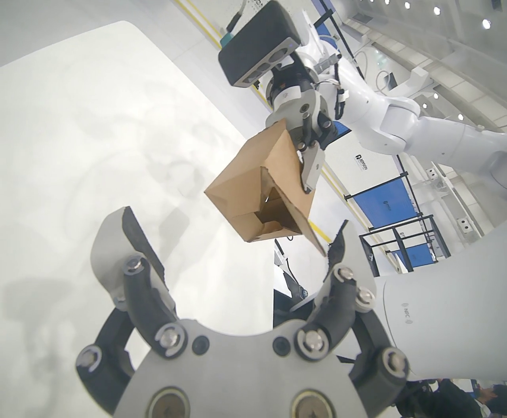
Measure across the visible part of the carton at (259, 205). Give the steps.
Actual size ≈ 8.7 cm
Edges: (227, 220), (303, 186)
Apparent size = sqrt((303 - 227)^2 + (220 - 186)^2) = 83 px
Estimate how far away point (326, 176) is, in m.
3.666
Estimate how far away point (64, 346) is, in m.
0.174
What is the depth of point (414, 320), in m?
0.326
